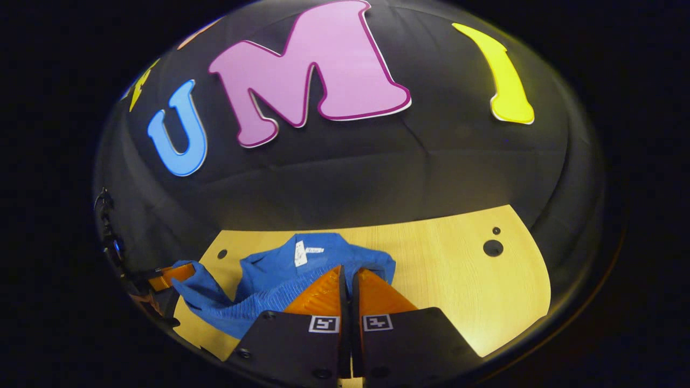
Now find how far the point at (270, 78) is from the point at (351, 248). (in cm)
That's roughly 44.6 centimetres.
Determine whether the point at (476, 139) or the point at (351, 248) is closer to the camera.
The point at (476, 139) is closer to the camera.
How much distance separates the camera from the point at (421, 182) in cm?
The camera is 34.3 centimetres from the point at (421, 182).
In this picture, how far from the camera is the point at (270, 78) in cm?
Somewhere near 20.7 centimetres.
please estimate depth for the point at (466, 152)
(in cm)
Roughly 27.3 centimetres.
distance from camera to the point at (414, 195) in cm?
Around 37.2 centimetres.
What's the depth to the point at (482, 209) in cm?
The camera is 38.5 centimetres from the point at (482, 209).
